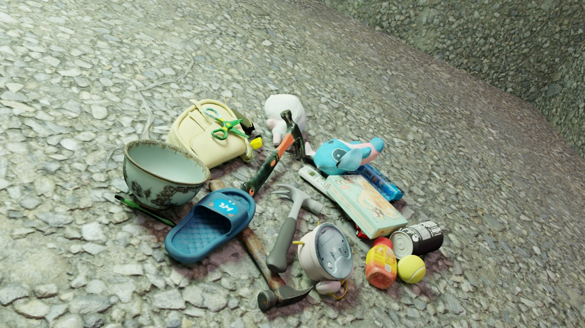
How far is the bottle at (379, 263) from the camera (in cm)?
106.3
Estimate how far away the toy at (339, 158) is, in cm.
126.3
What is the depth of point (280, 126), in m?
1.275
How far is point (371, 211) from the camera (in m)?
1.155
